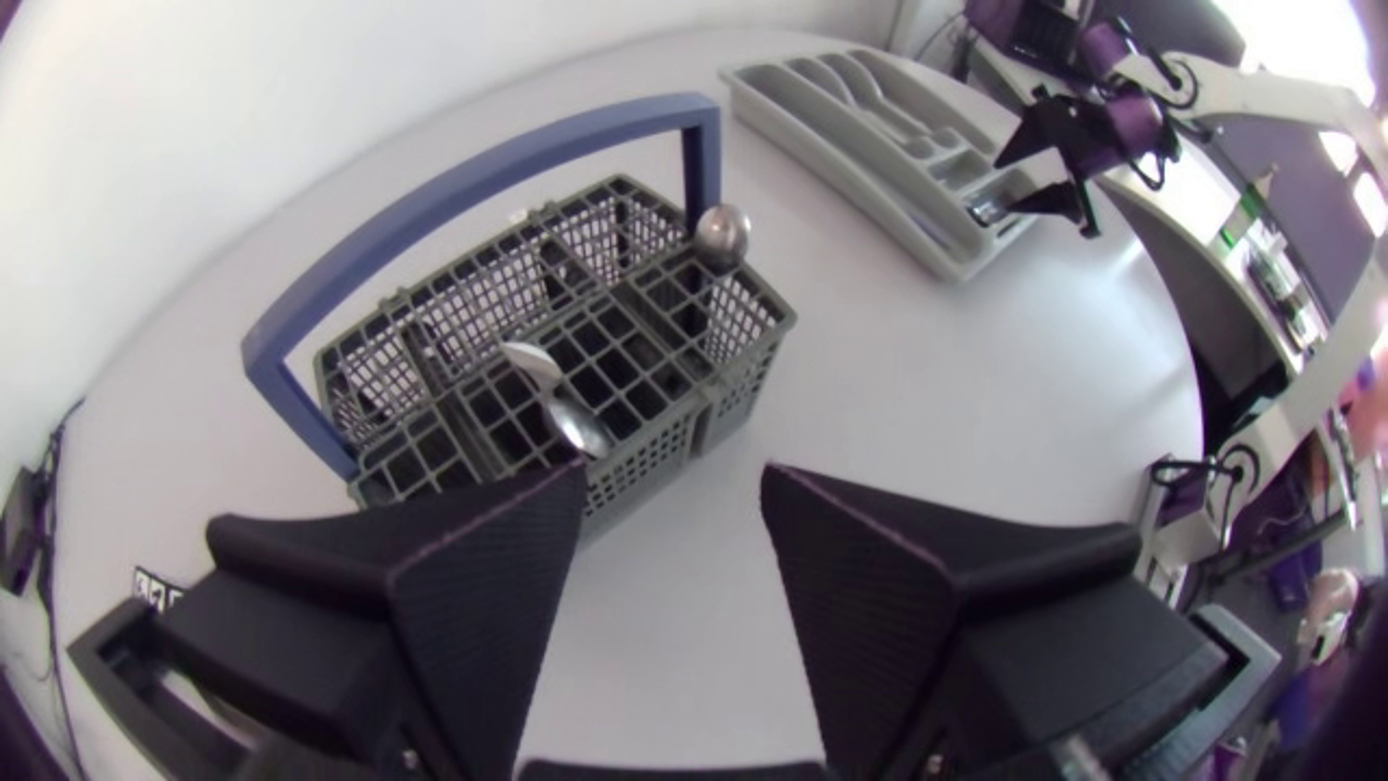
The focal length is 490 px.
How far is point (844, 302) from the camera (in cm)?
39.8
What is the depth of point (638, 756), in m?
0.22
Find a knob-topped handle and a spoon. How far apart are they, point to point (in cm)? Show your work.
Knob-topped handle: pixel (727, 228), depth ≈ 23.6 cm
Spoon: pixel (556, 406), depth ≈ 18.4 cm
Difference in the image plane ≈ 10.9 cm
Depth difference = 23.6 - 18.4 = 5.2 cm
Straight-line distance = √(difference in the image plane² + depth difference²) = √(10.9² + 5.2²) = 12.1 cm
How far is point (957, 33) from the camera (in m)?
1.01
